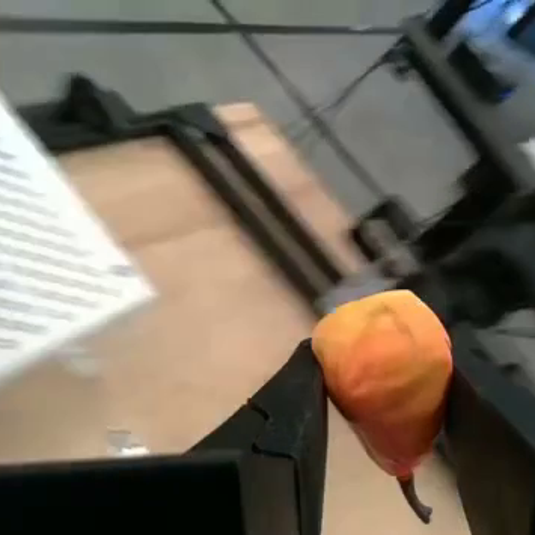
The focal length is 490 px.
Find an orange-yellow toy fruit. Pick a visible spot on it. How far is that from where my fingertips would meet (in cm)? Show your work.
Where the fingertips would meet: pixel (385, 361), depth ≈ 11.0 cm
Orange-yellow toy fruit: pixel (382, 339), depth ≈ 9.2 cm
Forward = object depth - fingertip depth = 9.2 - 11.0 = -1.8 cm
Right of the fingertips ≈ -0.2 cm
Down from the fingertips ≈ -0.7 cm
Distance = √(forward² + right² + down²) = √((-1.8)² + (-0.2)² + (-0.7)²) = 1.9 cm
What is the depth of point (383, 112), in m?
3.03
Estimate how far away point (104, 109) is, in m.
0.52
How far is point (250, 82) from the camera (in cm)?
244.5
